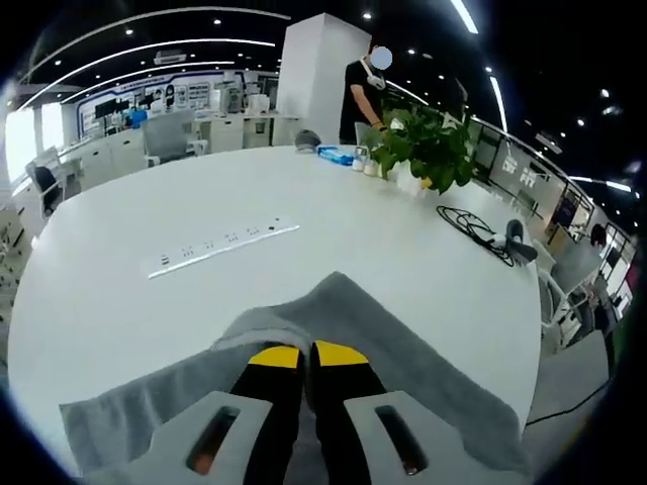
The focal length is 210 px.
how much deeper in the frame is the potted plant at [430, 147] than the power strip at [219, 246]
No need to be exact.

8 in

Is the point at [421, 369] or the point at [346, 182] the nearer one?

the point at [421, 369]

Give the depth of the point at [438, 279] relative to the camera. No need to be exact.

13 in

